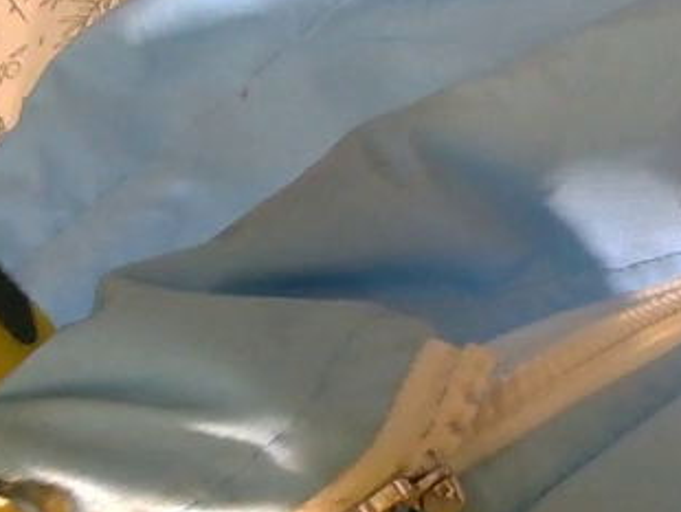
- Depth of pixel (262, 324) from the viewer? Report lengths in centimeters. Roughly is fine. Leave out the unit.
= 9
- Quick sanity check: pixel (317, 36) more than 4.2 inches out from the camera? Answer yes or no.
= yes
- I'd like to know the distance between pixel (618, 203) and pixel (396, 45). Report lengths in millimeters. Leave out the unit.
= 103
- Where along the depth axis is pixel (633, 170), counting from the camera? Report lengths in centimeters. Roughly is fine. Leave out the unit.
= 16
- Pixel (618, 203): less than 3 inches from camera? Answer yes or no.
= no
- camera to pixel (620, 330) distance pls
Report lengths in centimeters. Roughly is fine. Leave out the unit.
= 16
